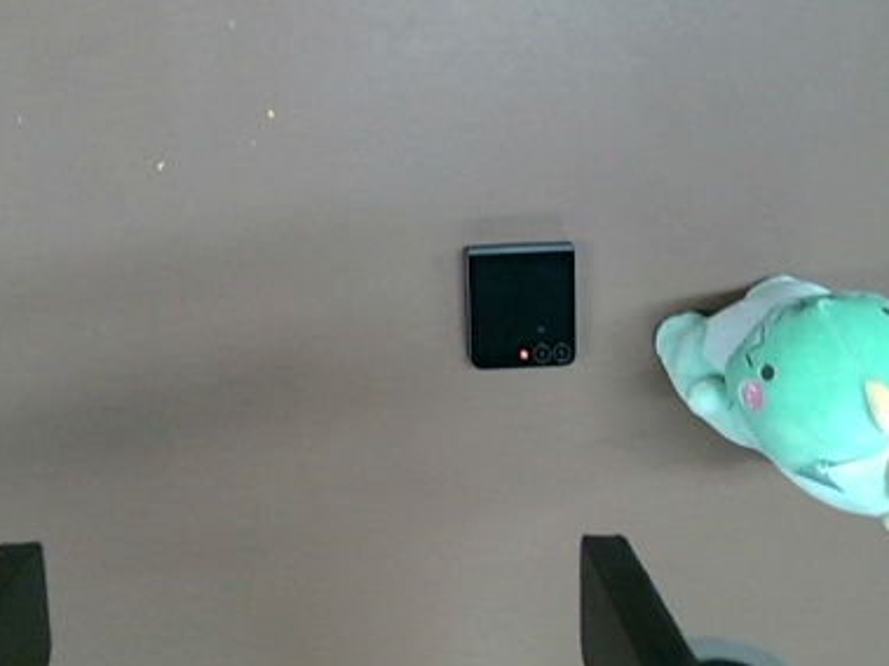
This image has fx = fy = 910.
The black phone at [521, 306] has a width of 7.2 centimeters.
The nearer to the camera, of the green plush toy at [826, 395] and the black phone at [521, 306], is the green plush toy.
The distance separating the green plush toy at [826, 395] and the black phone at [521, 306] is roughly 20.3 centimeters.
